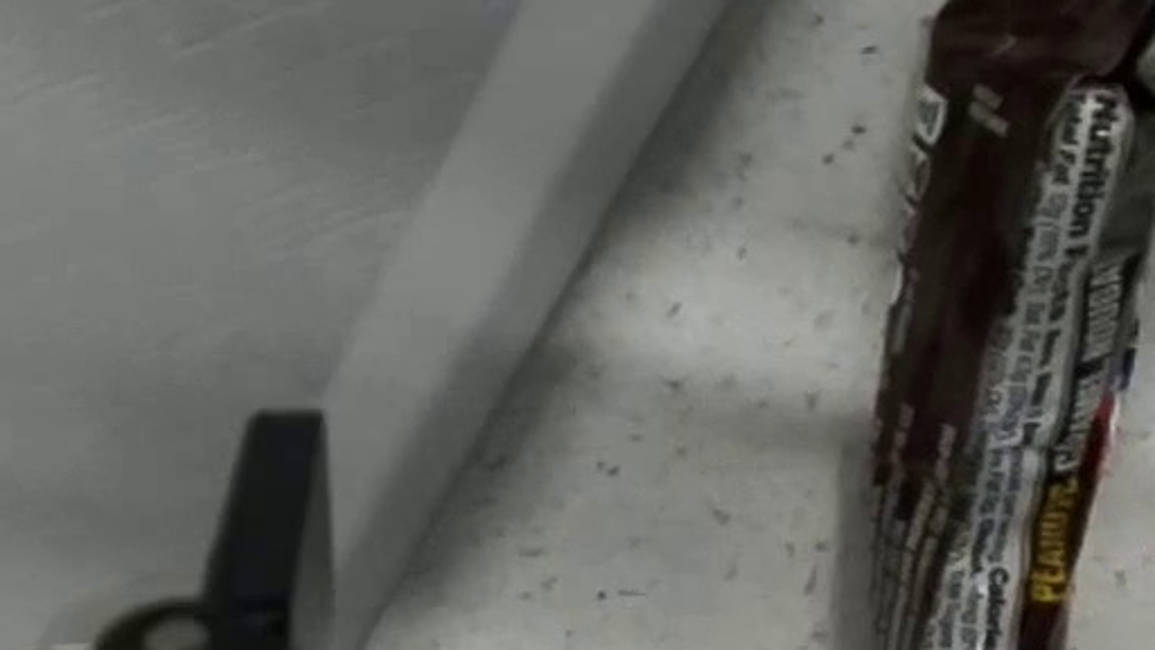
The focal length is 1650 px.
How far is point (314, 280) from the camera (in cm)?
23.9
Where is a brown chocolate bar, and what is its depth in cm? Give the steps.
Position in the image: (1043, 111)
Edges: (884, 355), (1118, 390)
Span in the image = sqrt((1118 - 884)^2 + (390 - 355)^2) = 237 px
Physical span ≈ 3.2 cm
Depth = focal length * physical span / span in the image = 1650 * 3.2 / 237 = 22.3 cm
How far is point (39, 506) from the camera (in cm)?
25.6
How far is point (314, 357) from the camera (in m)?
0.245
